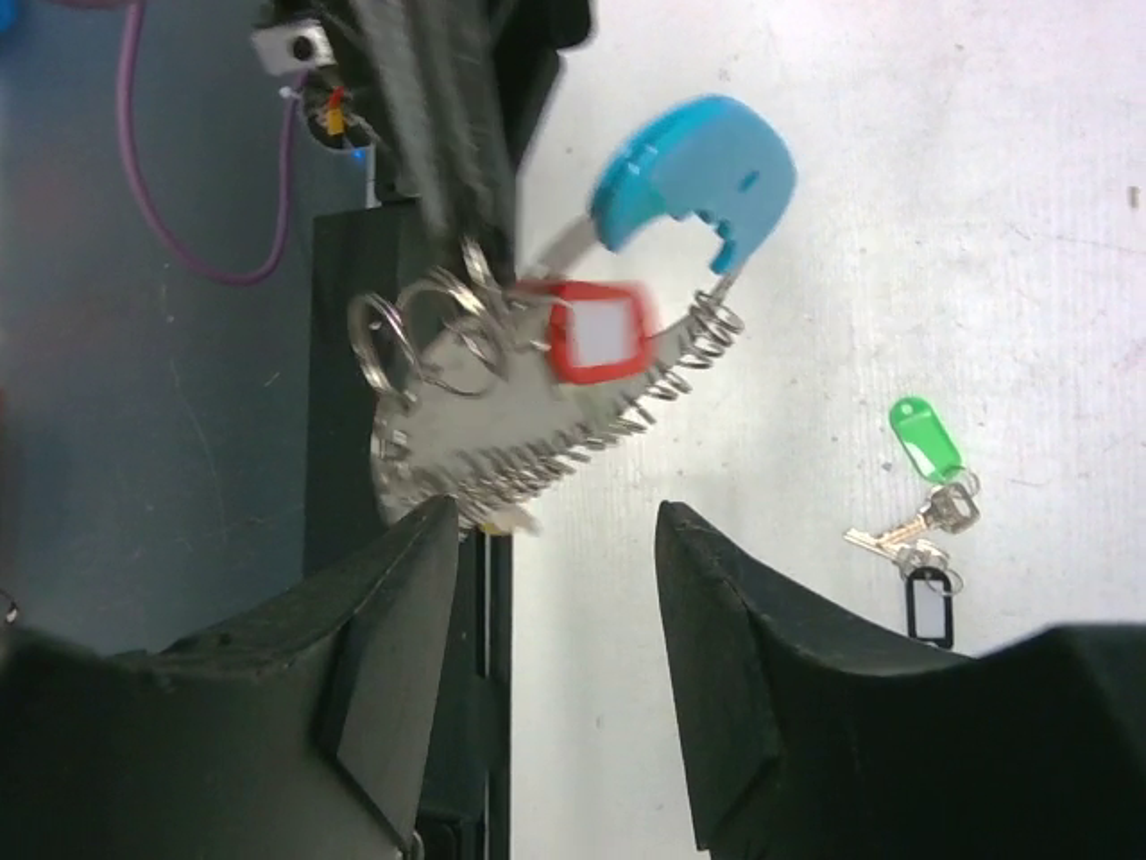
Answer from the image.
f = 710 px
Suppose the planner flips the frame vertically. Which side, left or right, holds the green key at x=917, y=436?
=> right
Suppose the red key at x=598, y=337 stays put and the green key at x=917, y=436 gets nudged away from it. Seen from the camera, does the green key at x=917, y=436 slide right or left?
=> right
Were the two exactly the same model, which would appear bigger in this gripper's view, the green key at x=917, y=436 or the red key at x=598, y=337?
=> the red key
